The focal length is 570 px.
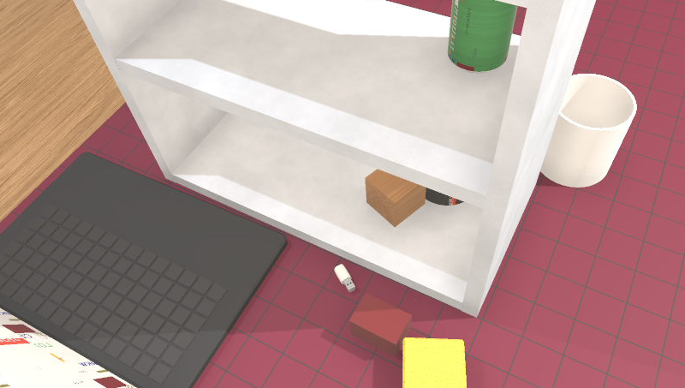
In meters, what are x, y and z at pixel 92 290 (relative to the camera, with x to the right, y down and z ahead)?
(-0.268, 0.103, 0.606)

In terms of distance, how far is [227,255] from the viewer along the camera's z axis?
0.62 m

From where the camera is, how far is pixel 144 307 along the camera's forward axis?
58.9 cm

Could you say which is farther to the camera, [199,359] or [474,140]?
[199,359]

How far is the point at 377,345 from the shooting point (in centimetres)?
55.2

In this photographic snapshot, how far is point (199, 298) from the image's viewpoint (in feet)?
1.94

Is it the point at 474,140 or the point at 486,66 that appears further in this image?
the point at 486,66

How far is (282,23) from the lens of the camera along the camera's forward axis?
1.843ft

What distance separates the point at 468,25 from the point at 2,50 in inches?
78.44

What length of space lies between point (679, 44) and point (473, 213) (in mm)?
432

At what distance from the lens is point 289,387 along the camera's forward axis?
1.772ft

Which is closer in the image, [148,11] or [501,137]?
[501,137]

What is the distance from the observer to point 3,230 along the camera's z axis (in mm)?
663

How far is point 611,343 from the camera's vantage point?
542 millimetres

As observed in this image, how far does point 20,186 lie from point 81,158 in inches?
39.96

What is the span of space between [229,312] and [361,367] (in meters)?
0.15

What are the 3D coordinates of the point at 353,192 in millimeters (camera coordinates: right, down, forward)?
(13, -2, 654)

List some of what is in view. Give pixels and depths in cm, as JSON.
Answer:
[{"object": "cube", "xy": [393, 196], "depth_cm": 58.8}, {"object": "block", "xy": [380, 325], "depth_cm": 53.7}, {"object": "plug", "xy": [344, 277], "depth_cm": 59.3}, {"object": "mug", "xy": [584, 146], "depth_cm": 60.0}]
